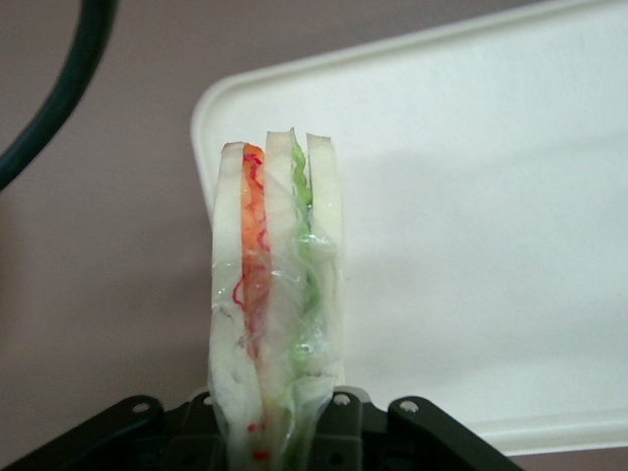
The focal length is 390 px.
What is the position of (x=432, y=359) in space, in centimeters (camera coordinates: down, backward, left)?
(8.3, -25.8, -7.9)

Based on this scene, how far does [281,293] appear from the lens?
128mm

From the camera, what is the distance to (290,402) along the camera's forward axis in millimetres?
113

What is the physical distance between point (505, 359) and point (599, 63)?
0.185 m

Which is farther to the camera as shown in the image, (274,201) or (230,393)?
(274,201)

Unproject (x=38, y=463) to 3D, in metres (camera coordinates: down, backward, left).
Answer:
(0.053, -0.090, 0.064)

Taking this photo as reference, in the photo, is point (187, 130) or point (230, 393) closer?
point (230, 393)

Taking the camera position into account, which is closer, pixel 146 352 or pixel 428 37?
pixel 428 37

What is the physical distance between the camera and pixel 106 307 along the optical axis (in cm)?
28.6

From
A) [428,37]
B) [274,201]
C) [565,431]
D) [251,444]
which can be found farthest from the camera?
[565,431]

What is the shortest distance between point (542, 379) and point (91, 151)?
337 mm

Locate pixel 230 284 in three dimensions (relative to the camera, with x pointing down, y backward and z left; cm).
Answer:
(1.6, -12.8, 2.7)

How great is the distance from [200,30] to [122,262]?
16.4cm

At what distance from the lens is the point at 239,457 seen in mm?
107

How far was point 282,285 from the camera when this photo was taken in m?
0.129

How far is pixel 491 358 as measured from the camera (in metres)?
0.254

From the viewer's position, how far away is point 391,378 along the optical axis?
26.2 cm

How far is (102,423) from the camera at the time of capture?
104 mm

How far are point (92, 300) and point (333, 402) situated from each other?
24.0 centimetres

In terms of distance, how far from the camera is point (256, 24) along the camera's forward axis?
0.804 feet

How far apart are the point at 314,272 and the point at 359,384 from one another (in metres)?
0.161

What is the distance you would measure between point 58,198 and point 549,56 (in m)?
0.329

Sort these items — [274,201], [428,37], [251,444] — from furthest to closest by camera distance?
[428,37] > [274,201] > [251,444]
